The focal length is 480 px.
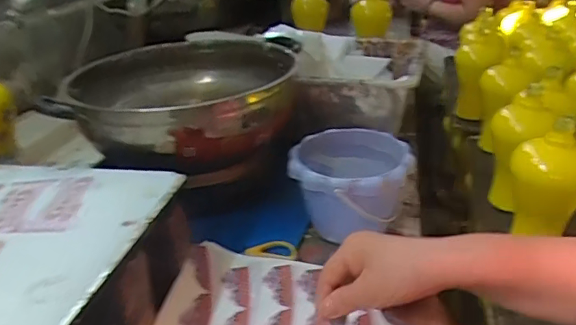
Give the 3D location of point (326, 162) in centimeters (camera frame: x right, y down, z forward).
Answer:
(5.6, 0.0, 70.7)

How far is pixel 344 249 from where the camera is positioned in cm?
43.4

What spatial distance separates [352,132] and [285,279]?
0.769 feet

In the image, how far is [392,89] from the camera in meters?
0.817

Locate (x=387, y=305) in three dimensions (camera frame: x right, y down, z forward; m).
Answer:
(0.086, 0.124, 0.419)

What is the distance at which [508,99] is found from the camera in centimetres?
105.5

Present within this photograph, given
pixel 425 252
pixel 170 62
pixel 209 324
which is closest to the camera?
pixel 425 252

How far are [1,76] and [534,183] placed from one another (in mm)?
1091

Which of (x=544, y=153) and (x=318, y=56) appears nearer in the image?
(x=544, y=153)

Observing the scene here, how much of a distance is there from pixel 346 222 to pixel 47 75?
36.23 inches

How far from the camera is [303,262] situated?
1.964ft

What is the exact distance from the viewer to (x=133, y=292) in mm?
458

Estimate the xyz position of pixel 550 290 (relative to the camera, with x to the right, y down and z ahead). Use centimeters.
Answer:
(20.7, 10.1, 38.2)

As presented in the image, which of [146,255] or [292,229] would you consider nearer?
[146,255]

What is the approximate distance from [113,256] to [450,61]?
1879mm

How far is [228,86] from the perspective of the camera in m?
0.761

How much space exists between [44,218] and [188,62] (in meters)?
0.431

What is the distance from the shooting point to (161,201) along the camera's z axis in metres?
0.504

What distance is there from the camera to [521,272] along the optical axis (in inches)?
15.01

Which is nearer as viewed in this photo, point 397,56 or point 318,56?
point 318,56

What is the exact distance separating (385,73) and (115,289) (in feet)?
2.901

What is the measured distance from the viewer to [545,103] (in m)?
0.744

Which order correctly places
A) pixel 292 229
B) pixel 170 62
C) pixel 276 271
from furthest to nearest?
pixel 170 62 > pixel 292 229 > pixel 276 271
